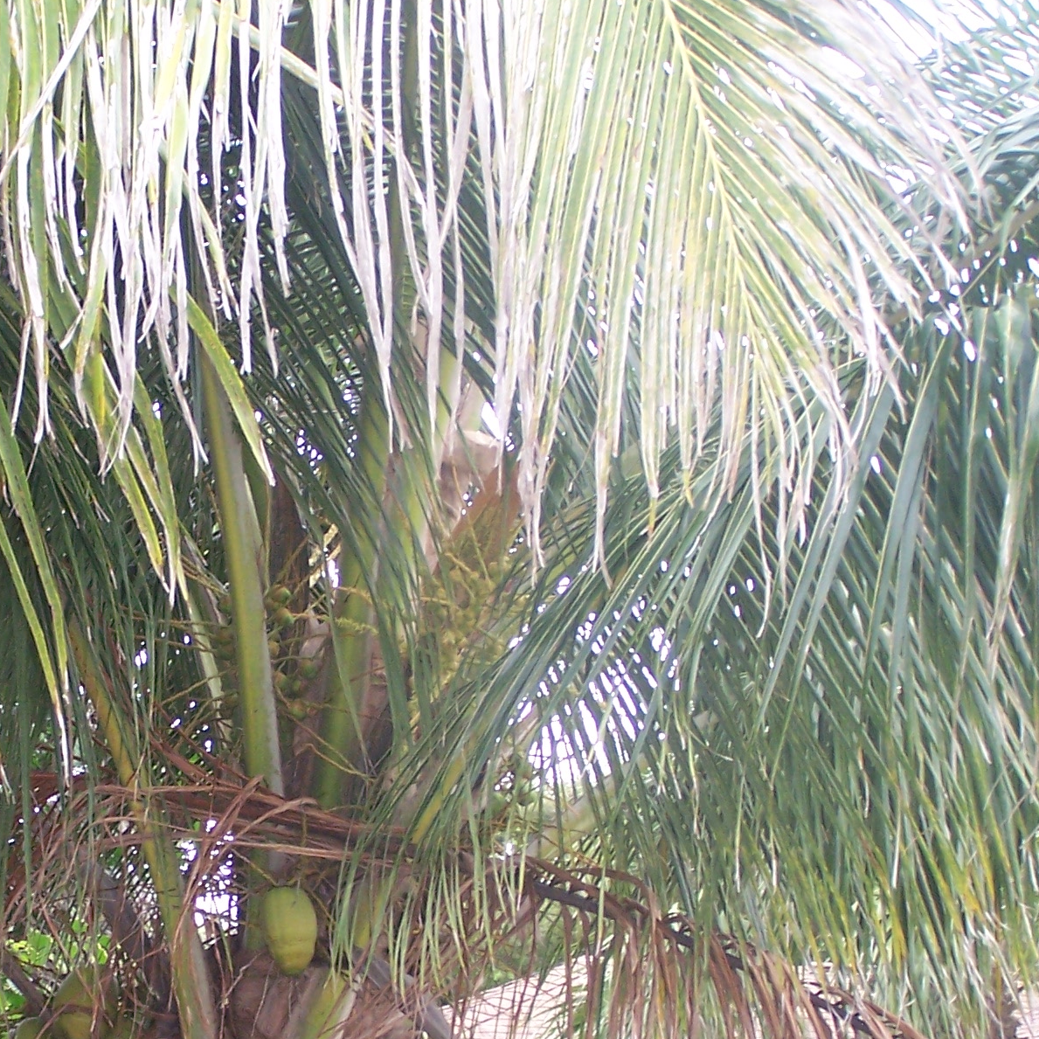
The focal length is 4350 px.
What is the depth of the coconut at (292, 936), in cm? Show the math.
Edge pixels: (274, 886), (297, 976)
Physical size ≈ 23.6 cm
Size in the image = sqrt((297 - 274)^2 + (976 - 886)^2) = 93 px
Distance = focal length * physical size / size in the image = 4350 * 23.6 / 93 = 1103.9 cm
